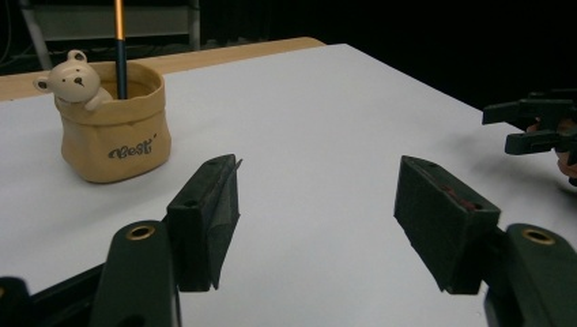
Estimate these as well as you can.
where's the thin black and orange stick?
It's standing in the tan pot, next to the bear figure.
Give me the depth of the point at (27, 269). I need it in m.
Approximately 0.19m.
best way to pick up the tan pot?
grip its sides gently, keep it upright
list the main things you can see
tan pot with bear figure, thin stick, white tabletop, black grippers
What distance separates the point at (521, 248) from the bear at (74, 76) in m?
Approximately 0.24m.
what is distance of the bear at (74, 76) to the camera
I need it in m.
Approximately 0.19m.
